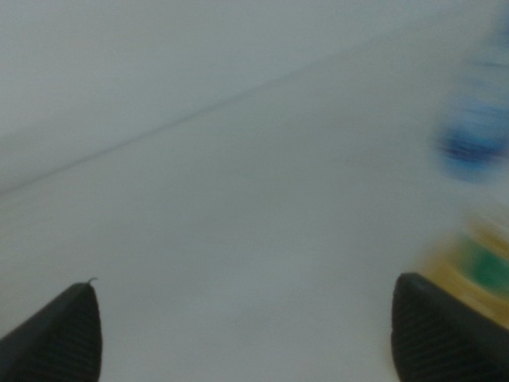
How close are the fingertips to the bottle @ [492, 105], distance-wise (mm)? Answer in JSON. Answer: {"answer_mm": 357}
